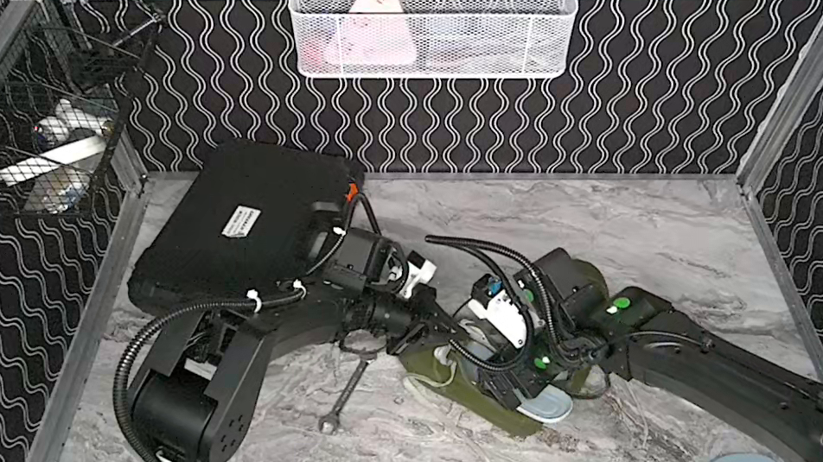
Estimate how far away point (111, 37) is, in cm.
94.1
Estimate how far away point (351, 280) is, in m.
0.809
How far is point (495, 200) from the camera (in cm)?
120.1
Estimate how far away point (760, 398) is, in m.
0.501
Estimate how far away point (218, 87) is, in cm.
112.9
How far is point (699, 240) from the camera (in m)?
1.152
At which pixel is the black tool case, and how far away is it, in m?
(239, 234), 1.049 m
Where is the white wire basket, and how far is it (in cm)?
(454, 22), 130.2 cm
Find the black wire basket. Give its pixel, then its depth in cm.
(38, 110), 96.2 cm
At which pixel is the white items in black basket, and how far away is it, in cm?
(69, 136), 86.8 cm
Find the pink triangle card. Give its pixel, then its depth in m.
(375, 29), 0.881 m
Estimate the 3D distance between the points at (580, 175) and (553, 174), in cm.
5.2
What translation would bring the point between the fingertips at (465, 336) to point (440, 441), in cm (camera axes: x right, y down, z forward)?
-3.6, 14.7, -0.8
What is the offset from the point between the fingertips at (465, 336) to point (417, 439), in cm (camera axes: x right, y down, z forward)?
-6.8, 14.5, -0.5
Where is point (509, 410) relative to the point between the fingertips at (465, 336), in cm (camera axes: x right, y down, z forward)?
4.0, 6.8, -14.8
